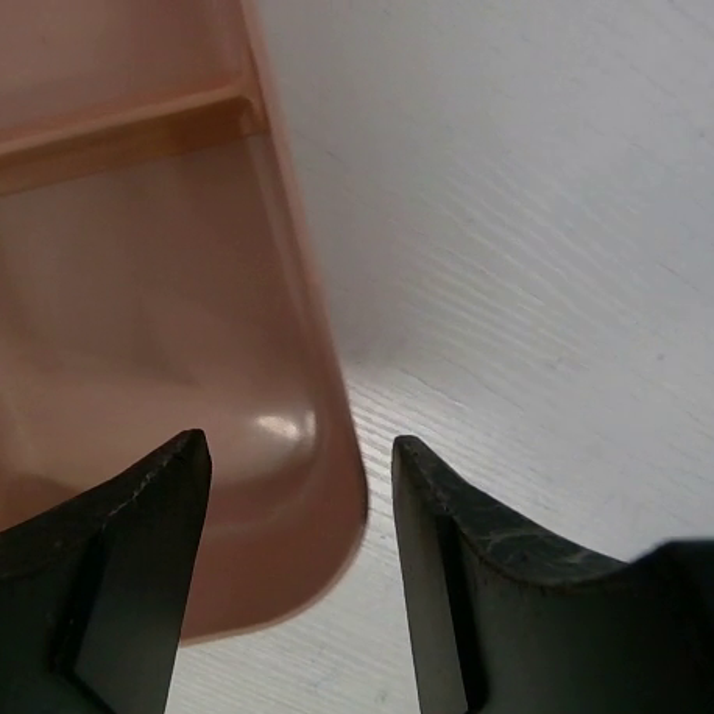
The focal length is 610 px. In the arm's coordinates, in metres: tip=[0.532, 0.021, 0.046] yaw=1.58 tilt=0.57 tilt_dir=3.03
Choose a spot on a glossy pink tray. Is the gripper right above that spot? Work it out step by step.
Glossy pink tray: pixel (114, 298)
Spot straight below the gripper: (293, 406)
Offset right in the image ≈ -0.048 m
Offset up in the image ≈ 0.032 m
Image right, in the arm's axes = (cos(yaw), sin(yaw)) = (cos(1.58), sin(1.58)) = (-0.009, 1.000)
Image up, in the arm's axes = (-sin(yaw), cos(yaw)) = (-1.000, -0.009)
Move = offset right × image right + offset up × image up = -0.048 × (-0.009, 1.000) + 0.032 × (-1.000, -0.009) = (-0.032, -0.048) m
Goal = tip + move = (0.532, 0.021) + (-0.032, -0.048) = (0.500, -0.027) m
Length of the move = √((-0.032)² + (-0.048)²) = 0.058 m
Lined up (within 0.02 m)? 0.058 ≥ 0.02, so no
